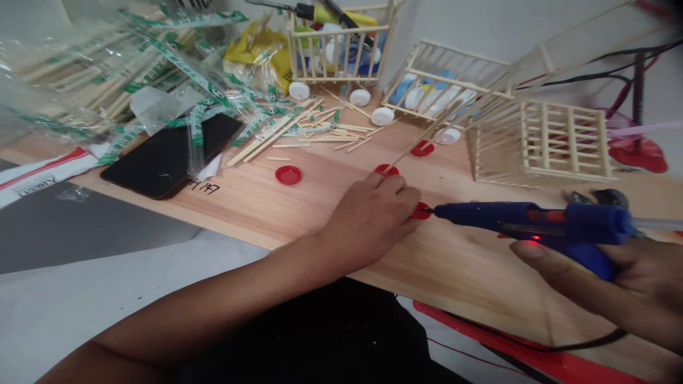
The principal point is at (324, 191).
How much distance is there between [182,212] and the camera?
19.2 centimetres

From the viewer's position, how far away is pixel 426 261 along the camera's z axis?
19.4 cm

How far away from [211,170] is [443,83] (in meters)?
0.31

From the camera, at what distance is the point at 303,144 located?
24.3cm

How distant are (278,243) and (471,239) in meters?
0.24

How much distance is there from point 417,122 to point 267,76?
247 millimetres

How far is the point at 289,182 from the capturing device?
0.22 meters

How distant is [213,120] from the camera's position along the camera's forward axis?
0.22m

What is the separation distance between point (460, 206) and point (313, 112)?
25.8cm

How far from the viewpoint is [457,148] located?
0.876ft

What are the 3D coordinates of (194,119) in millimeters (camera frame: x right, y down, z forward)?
(-158, -116, 205)

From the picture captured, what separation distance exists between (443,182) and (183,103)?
38.2 centimetres

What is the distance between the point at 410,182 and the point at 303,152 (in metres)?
0.16

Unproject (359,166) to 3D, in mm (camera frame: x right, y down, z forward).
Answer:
(50, -47, 240)

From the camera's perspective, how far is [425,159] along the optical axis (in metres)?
0.25

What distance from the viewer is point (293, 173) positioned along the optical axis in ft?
0.71

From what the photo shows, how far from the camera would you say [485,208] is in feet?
0.46

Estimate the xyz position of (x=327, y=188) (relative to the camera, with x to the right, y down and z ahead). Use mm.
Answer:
(4, -6, 222)
